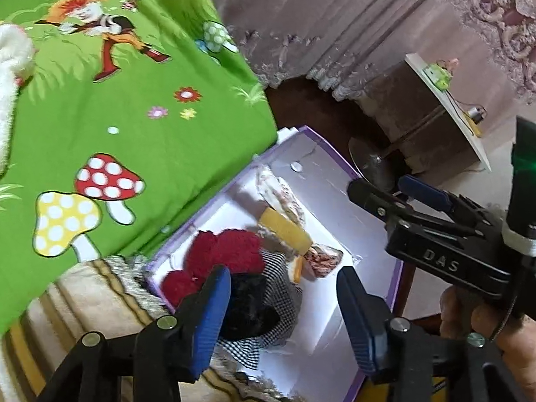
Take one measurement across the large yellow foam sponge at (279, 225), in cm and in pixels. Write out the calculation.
Real span ~ 7.1 cm
Edges: (263, 212), (308, 248)
Apparent span = sqrt((308 - 263)**2 + (248 - 212)**2) = 58 px
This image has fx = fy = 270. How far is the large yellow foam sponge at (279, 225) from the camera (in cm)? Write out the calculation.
Distance from the camera = focal length * real span / apparent span = 270 * 7.1 / 58 = 33.1 cm
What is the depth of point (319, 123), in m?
1.601
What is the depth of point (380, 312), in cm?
8.5
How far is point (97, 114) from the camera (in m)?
0.218
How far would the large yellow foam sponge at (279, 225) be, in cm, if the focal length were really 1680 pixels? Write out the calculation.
Distance from the camera = focal length * real span / apparent span = 1680 * 7.1 / 58 = 205.7 cm
